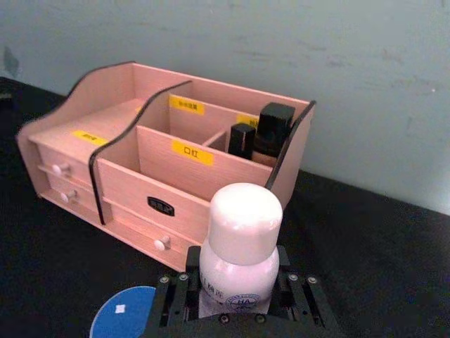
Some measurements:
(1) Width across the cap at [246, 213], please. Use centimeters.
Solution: About 3.1 centimeters, judging by the image.
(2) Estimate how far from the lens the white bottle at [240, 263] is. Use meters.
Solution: I'd say 0.127 meters.
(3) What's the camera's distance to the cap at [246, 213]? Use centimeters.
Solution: Maybe 11.9 centimeters.
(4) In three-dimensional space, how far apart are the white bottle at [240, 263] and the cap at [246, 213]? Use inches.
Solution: About 1.0 inches, straight-line.
